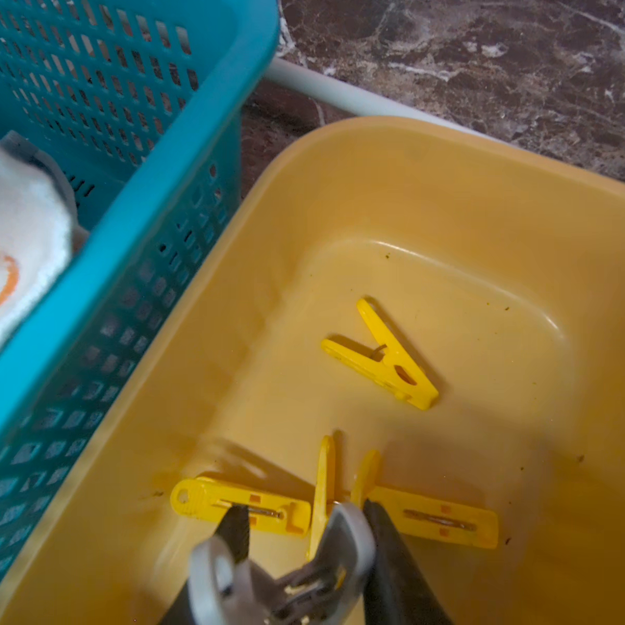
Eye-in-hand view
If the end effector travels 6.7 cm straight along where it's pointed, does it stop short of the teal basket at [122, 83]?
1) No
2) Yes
2) Yes
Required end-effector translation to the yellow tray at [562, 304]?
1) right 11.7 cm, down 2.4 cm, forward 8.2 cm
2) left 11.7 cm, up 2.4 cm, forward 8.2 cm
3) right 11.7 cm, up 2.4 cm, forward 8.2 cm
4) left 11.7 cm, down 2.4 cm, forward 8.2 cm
3) right 11.7 cm, up 2.4 cm, forward 8.2 cm
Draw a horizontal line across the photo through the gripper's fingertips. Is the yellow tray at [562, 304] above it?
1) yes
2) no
1) yes
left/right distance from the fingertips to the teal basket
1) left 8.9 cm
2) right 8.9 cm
1) left 8.9 cm
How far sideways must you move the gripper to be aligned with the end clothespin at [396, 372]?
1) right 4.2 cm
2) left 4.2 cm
1) right 4.2 cm
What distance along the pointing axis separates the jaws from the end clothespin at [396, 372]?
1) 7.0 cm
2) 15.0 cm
1) 7.0 cm
